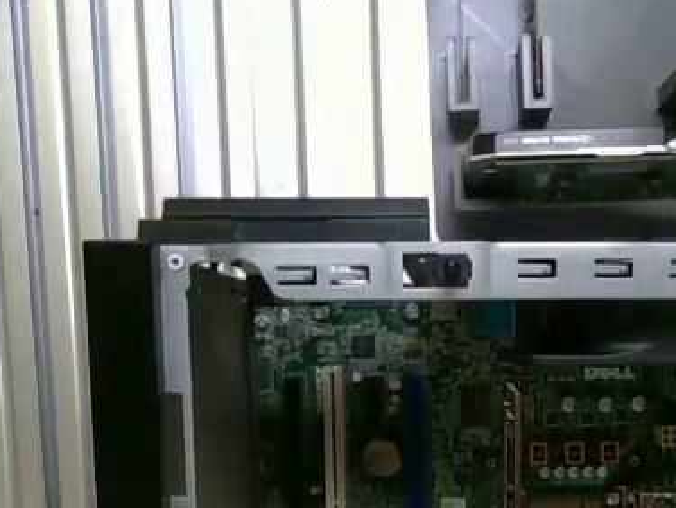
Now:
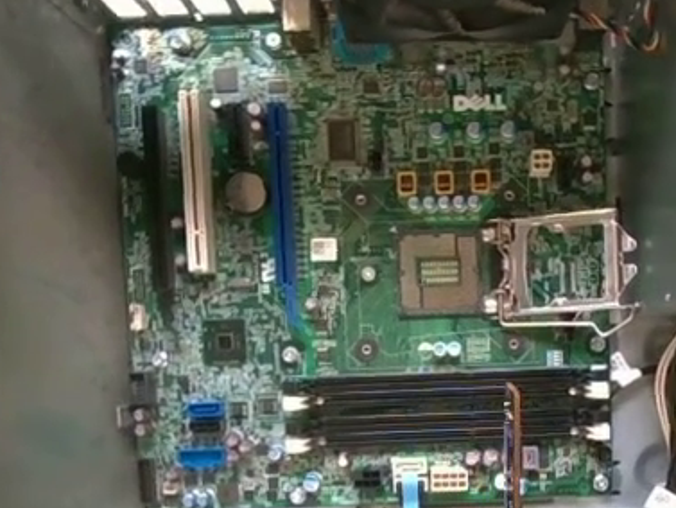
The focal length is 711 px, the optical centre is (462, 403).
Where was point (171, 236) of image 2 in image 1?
[308, 497]
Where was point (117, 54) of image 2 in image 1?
[258, 320]
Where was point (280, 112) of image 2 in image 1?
[419, 384]
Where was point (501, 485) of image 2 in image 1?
out of view
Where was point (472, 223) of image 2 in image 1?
[597, 487]
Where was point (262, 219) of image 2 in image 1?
[395, 480]
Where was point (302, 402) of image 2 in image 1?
out of view
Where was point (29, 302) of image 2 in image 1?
out of view
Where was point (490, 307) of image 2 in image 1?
out of view
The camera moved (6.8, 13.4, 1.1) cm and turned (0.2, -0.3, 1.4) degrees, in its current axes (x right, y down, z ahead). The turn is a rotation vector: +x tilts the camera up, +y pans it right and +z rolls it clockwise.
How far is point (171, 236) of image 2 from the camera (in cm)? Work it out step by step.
Same point in image 1: (308, 497)
Lens distortion: small
Without the rotation = (308, 497) rotated by (-0.2, 0.3, -1.4) degrees = (314, 503)
Shift in y = 503 - 236 = 267 px
Pixels from centre = 503 - 403 = 100 px
Depth = (focal length · move down - pixels from centre · move ahead) / shift = (711 · 13.4 - 100 · 1.1) / 267 = (9527.4 - 110) / 267 = 9417.4 / 267 = 35.3 cm
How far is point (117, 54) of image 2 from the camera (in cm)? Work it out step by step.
Same point in image 1: (258, 320)
Lens distortion: small
Without the rotation = (258, 320) rotated by (-0.2, 0.3, -1.4) degrees = (260, 328)
Shift in y = 328 - 54 = 274 px
Pixels from centre = 328 - 403 = -75 px
Depth = (focal length · move down - pixels from centre · move ahead) / shift = (711 · 13.4 - (-75) · 1.1) / 274 = (9527.4 - (-82.5)) / 274 = 9609.9 / 274 = 35.1 cm
